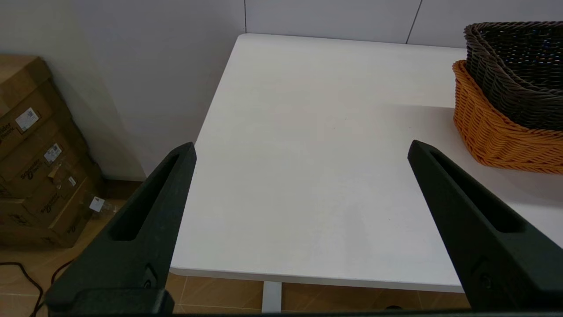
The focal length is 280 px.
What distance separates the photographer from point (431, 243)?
12.47 inches

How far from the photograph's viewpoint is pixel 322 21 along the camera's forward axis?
2.138ft

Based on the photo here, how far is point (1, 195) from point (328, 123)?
2.991 feet

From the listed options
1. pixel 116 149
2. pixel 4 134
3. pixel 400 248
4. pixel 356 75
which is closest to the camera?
pixel 400 248

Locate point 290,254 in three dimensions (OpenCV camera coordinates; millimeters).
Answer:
(4, 97, 297)

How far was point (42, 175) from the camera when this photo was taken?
2.726ft

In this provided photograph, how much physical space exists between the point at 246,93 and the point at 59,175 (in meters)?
0.779

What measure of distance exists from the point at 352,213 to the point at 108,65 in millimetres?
757

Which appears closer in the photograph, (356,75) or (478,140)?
(478,140)

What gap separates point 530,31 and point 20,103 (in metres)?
1.099

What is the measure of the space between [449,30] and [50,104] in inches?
43.05

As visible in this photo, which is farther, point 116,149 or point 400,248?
point 116,149

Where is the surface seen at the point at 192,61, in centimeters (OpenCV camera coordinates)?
(-24.0, -25.9, 73.0)

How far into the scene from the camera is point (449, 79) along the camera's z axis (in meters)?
0.587

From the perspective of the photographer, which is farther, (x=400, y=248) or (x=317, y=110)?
(x=317, y=110)

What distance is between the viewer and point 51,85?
2.661 feet

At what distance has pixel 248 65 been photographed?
0.569 meters

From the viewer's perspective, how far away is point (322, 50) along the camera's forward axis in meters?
0.637

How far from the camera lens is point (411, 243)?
315 mm

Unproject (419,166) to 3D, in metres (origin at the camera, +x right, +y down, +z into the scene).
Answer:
(0.055, 0.002, 0.117)

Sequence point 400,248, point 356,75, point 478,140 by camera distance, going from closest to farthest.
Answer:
1. point 400,248
2. point 478,140
3. point 356,75

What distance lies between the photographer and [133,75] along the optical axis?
2.522 ft

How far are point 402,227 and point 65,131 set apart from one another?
3.348ft
